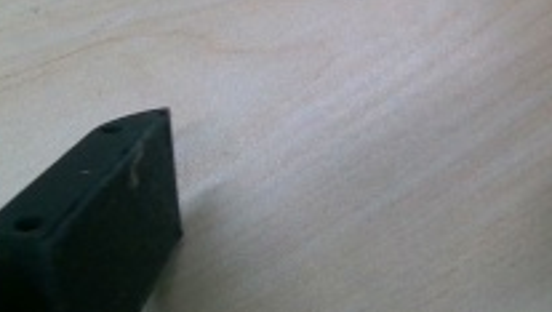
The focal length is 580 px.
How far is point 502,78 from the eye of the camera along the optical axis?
0.110 meters

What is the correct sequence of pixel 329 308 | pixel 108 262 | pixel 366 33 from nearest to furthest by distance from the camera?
pixel 108 262 → pixel 329 308 → pixel 366 33

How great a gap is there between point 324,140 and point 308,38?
24 millimetres

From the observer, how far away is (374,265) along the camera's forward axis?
0.325 ft

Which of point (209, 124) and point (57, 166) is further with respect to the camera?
point (209, 124)

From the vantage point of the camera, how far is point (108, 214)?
75 mm

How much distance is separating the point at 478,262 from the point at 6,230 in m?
0.071

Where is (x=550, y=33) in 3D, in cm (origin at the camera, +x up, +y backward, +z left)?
(2.5, -11.3, -5.7)

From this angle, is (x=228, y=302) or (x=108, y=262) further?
(x=228, y=302)

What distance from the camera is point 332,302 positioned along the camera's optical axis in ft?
0.320

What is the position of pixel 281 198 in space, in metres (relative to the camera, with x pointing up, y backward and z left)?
(-0.008, -0.106, -0.001)

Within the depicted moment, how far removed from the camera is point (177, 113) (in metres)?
0.116

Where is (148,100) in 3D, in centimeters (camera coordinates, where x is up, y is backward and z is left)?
(1.1, -11.8, 2.5)

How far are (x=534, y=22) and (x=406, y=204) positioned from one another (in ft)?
0.162

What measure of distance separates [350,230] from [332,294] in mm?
11

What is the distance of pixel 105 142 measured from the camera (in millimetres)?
84

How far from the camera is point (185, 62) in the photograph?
12.1 cm

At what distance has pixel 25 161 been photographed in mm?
116

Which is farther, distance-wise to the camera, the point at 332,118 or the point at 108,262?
the point at 332,118

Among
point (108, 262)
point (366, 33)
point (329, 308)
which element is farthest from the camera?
point (366, 33)

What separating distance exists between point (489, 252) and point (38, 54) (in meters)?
0.098

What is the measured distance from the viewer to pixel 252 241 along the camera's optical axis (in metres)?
0.104

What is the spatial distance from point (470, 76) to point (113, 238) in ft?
0.241
